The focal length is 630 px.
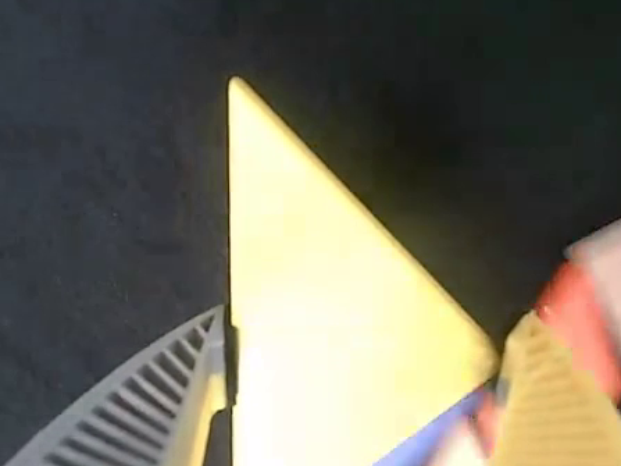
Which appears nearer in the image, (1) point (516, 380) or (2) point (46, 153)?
(1) point (516, 380)

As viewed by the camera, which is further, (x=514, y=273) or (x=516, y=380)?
(x=514, y=273)

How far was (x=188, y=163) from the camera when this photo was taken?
148mm

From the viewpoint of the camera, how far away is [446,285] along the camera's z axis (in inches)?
6.35

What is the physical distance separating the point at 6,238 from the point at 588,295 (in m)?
0.146

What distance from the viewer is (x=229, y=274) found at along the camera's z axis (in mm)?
161

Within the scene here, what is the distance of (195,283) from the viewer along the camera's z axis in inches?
6.32

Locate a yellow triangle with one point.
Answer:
[311,306]

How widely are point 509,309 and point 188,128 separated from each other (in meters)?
0.093

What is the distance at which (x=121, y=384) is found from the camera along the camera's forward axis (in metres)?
0.101

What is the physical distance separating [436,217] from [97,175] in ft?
0.271

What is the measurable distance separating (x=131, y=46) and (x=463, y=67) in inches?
2.89

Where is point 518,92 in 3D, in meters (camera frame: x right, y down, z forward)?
(0.046, -0.031, 0.143)

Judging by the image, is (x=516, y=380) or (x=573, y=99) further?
(x=573, y=99)

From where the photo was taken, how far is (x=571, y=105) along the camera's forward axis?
5.67 inches

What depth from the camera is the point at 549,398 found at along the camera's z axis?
10.3 centimetres

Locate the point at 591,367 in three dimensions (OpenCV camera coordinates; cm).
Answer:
(7.2, 3.5, 16.6)

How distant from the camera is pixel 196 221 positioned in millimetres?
154
